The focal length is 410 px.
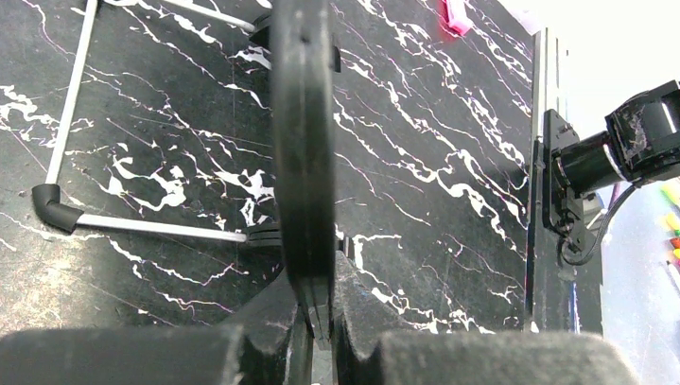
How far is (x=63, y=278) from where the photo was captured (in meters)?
0.179

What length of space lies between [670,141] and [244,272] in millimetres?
420

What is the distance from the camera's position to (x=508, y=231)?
0.406m

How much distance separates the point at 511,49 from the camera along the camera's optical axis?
1.876ft

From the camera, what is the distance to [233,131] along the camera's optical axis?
26.2cm

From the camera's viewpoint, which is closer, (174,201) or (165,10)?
(174,201)

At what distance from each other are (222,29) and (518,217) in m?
0.332

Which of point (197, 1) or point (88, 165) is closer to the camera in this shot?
point (88, 165)

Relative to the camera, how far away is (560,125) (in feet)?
1.837

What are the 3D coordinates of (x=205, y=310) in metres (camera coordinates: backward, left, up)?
(-0.211, 0.071, -0.062)

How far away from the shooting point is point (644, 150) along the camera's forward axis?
417 mm

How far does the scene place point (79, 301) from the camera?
179mm

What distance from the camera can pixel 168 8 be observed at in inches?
10.54

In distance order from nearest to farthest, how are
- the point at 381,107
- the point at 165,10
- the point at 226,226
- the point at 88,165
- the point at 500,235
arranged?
the point at 88,165 < the point at 226,226 < the point at 165,10 < the point at 381,107 < the point at 500,235

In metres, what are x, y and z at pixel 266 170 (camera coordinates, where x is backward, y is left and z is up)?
(-0.266, 0.048, 0.014)

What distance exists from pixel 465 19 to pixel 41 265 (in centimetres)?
49.7

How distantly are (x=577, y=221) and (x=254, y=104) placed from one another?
0.408 meters

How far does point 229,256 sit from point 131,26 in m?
0.153

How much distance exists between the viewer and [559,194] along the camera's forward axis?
48.4cm

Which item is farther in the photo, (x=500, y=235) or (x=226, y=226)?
(x=500, y=235)

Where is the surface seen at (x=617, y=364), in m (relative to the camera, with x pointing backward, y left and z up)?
(-0.033, -0.022, -0.014)

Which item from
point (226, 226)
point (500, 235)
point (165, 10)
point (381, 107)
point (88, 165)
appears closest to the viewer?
point (88, 165)

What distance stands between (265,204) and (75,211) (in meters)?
0.103
